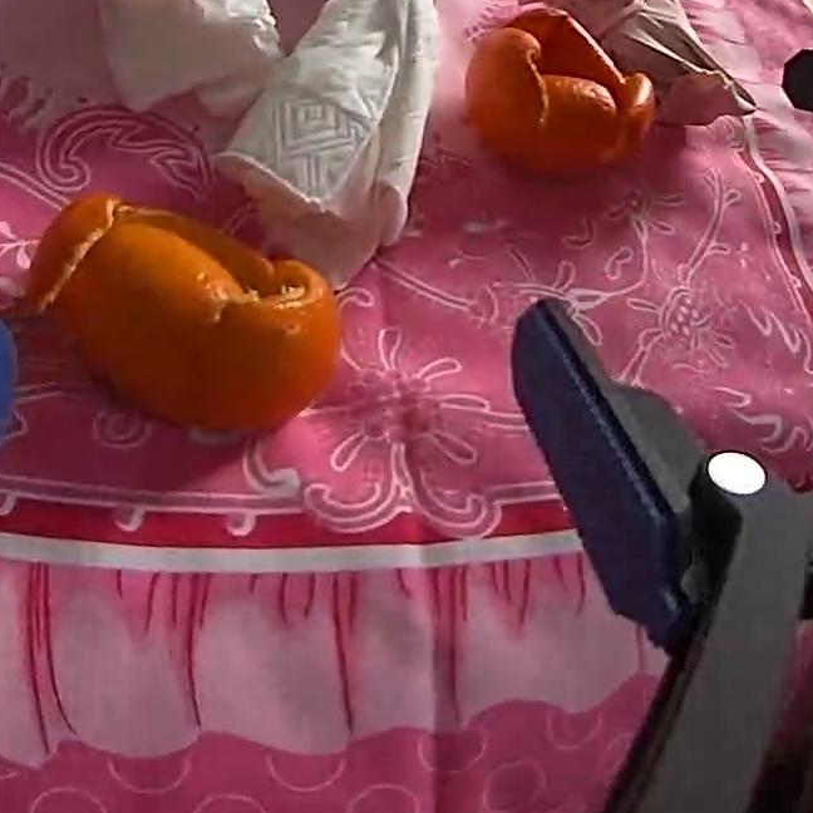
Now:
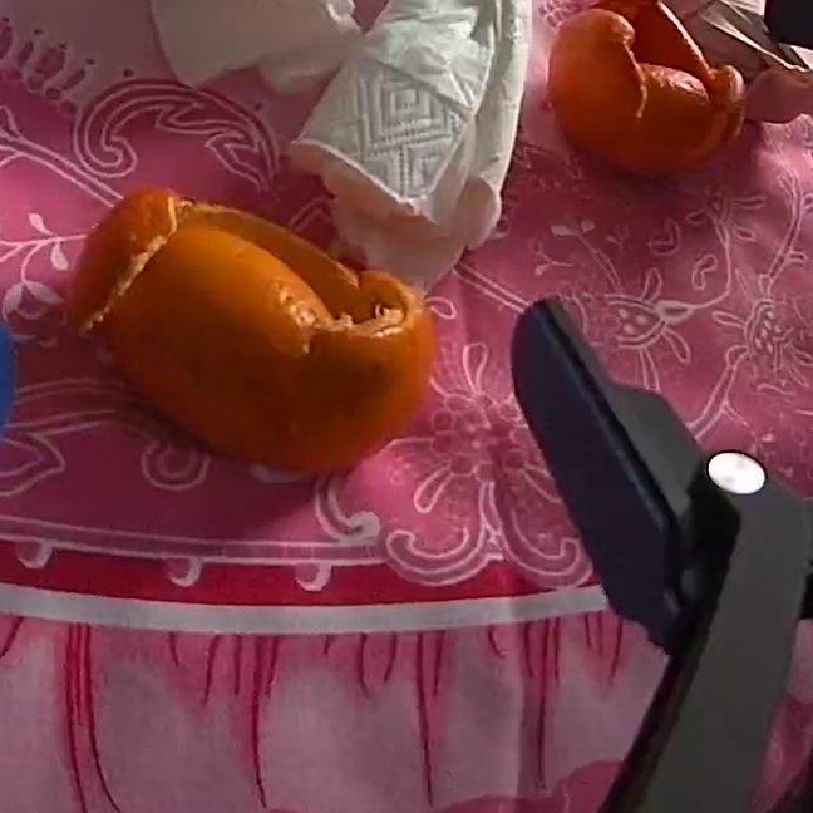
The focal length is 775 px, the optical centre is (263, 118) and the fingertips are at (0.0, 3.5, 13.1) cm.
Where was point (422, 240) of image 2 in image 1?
[334, 235]
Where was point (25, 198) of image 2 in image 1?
out of view
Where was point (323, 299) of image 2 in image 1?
[239, 282]
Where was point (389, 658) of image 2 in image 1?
[308, 595]
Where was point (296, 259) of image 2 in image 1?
[220, 251]
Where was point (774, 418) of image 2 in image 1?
[686, 393]
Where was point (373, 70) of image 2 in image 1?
[285, 90]
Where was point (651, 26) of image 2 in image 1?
[562, 41]
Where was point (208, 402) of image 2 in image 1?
[143, 368]
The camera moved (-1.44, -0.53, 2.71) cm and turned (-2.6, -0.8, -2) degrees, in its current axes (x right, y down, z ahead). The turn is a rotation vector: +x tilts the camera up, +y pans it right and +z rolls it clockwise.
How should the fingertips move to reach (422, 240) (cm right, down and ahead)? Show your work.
Match in image 1: (334, 235)
Lens distortion: small
With the camera's turn undone = (334, 235) rotated by (2.6, 0.8, 2) degrees = (341, 202)
Shift in x = 341 - 422 = -81 px
Pixels from centre = 341 - 263 = 78 px
Depth = (focal length × move right - pixels from centre × move ahead) / shift = (775 × (-1.44) - 78 × 2.71) / (-81) = (-1116 - 211.38) / (-81) = -1327.38 / (-81) = 16.4 cm
Right of the camera = (x - centre x) × depth / focal length = (422 - 263) × 16.4 / 775 = 3.4 cm
Down from the camera = (y - centre y) × depth / focal length = (240 - 118) × 16.4 / 775 = 2.6 cm
Offset = (right, down, depth) - fingertips = (3.4, 2.6, 16.4) - (0.0, 3.5, 13.1) = (3.4, -0.9, 3.3) cm
Would the fingertips close on that exact spot? no
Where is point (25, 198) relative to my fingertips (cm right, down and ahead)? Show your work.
Match in image 1: out of view, so can't triangulate
Depth by eye ≈ 16.0 cm
Right of the camera ≈ -5.1 cm
Down from the camera ≈ 1.7 cm
Offset = (right, down, depth) - fingertips = (-5.1, 1.7, 16.0) - (0.0, 3.5, 13.1) = (-5.1, -1.8, 2.9) cm
Would the fingertips close on that exact spot? no
